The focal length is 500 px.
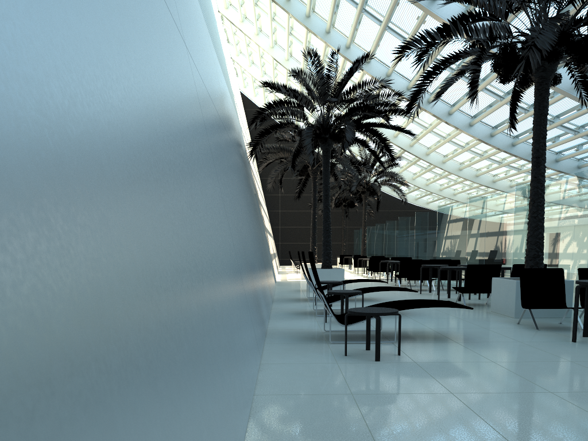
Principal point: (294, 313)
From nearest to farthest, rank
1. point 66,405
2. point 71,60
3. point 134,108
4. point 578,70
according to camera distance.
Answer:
point 66,405
point 71,60
point 134,108
point 578,70

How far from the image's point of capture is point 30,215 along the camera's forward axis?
40.6 inches

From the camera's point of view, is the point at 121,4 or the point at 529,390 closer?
the point at 121,4

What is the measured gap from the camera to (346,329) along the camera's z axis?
5.53m

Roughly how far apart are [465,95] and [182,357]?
64.1 feet

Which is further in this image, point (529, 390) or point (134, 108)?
point (529, 390)

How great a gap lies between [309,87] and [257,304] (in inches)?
331

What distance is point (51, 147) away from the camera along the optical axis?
1.21 m

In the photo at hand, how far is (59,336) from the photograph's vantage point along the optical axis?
1.04 m

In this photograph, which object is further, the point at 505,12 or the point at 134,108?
the point at 505,12

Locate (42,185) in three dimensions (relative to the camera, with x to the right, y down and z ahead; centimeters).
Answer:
(-56, -29, 112)

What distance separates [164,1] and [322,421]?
141 inches

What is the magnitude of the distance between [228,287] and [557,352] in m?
3.96

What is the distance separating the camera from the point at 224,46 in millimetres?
20765

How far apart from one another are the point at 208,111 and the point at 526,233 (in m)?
8.26

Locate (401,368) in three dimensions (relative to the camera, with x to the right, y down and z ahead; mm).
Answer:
(1066, 547, 4955)

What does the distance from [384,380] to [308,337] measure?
2373mm

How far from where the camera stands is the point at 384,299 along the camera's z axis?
12.0 m

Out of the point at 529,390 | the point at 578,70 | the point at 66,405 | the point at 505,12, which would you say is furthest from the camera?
the point at 578,70

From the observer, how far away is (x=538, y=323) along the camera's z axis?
7.98m

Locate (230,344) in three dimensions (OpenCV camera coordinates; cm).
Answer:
(-43, 21, 342)

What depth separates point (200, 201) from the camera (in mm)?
3546

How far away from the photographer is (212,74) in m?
8.35
